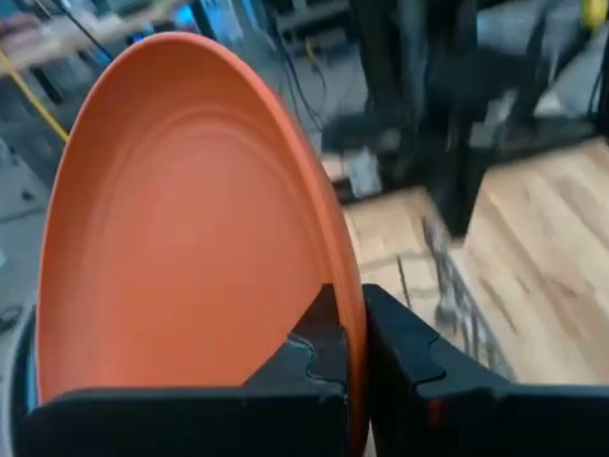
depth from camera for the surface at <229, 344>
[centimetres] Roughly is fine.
roughly 15 centimetres

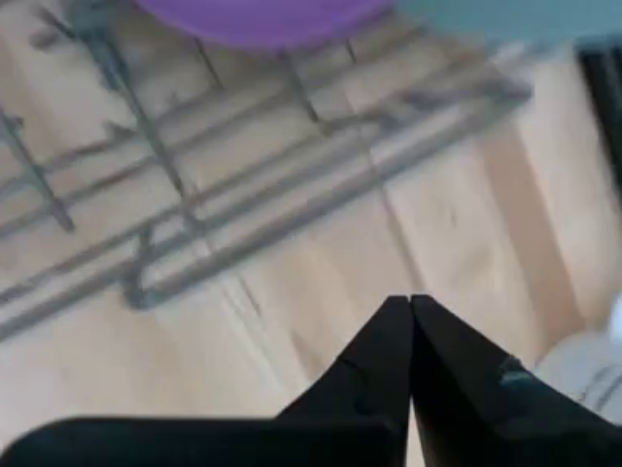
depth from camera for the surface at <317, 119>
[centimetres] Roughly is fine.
roughly 26 centimetres

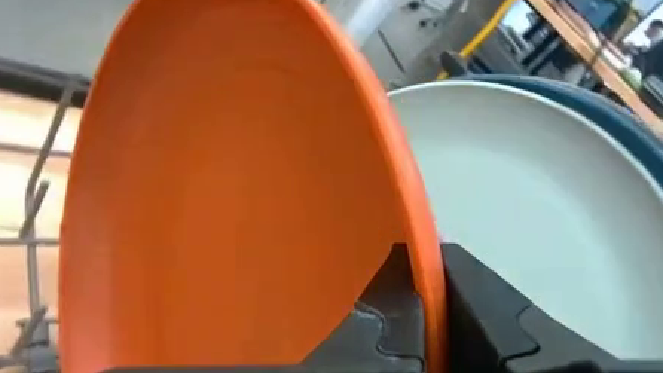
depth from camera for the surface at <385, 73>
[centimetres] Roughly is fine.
roughly 330 centimetres

